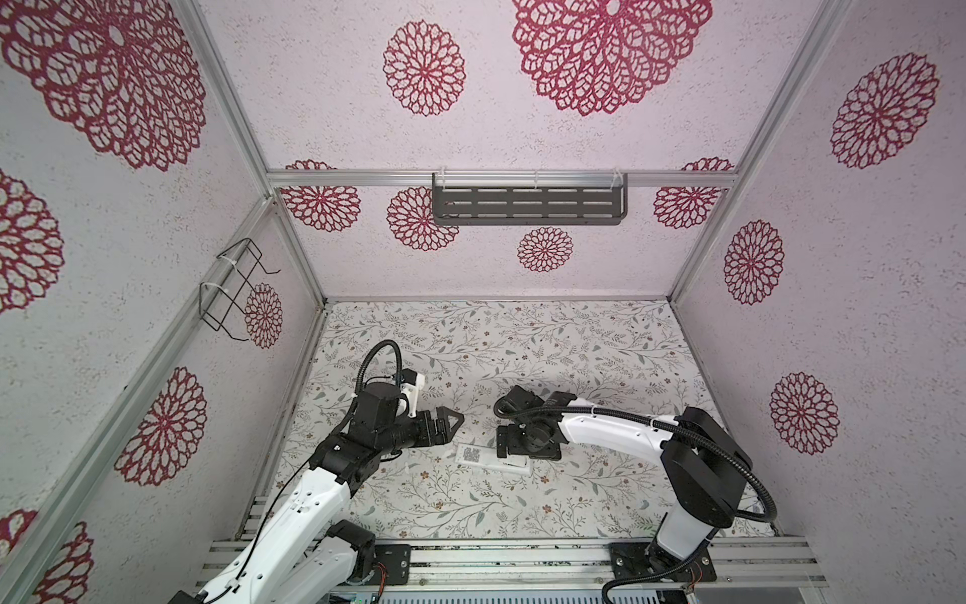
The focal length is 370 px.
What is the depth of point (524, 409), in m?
0.70
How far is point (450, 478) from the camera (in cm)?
86.6
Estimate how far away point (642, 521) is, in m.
0.81
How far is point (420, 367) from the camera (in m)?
1.07
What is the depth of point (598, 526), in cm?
80.5
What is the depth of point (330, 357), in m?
1.09
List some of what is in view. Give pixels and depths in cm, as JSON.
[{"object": "aluminium front rail", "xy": [393, 565], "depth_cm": 74.5}]
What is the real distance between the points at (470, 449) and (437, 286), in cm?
57.7
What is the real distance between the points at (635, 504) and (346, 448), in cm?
64.3
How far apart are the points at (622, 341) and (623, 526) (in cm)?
52.1
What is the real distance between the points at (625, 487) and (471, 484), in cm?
35.0
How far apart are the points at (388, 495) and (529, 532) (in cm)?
32.2
